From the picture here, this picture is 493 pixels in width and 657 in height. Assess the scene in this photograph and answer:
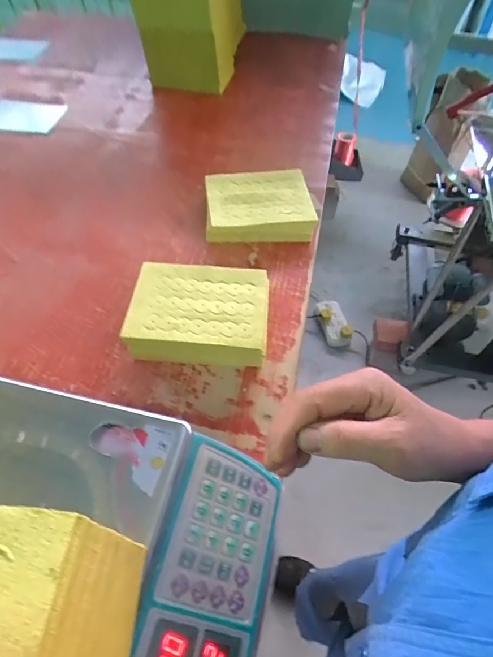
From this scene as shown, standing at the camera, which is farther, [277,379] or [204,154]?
[204,154]

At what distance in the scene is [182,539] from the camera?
0.316 m

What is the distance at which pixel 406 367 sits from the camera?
131.5 centimetres

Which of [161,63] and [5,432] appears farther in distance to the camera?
[161,63]

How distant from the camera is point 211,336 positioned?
0.457 meters

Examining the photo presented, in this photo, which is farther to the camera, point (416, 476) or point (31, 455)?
point (31, 455)

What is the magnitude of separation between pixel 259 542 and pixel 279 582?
3.052 feet

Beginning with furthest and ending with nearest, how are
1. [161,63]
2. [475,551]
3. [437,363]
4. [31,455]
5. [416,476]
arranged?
[437,363], [161,63], [31,455], [416,476], [475,551]

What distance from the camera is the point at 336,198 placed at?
1942mm

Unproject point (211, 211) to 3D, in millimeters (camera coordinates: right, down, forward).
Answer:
(-53, -177, 601)

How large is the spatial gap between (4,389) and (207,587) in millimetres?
240

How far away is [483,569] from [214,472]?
0.213m

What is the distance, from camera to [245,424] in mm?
448

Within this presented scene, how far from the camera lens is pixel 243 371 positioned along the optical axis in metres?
0.487

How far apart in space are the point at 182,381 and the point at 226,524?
0.181m

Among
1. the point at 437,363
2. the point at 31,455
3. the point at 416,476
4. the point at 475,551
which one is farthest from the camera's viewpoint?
the point at 437,363

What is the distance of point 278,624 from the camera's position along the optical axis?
1.133 metres

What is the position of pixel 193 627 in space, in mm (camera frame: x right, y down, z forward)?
(-40, 223, 298)

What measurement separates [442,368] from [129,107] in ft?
3.830

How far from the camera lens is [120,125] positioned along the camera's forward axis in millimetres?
750

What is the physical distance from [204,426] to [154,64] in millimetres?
740

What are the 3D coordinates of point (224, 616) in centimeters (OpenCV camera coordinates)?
(-1.7, 22.4, 31.1)

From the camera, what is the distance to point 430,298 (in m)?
1.255
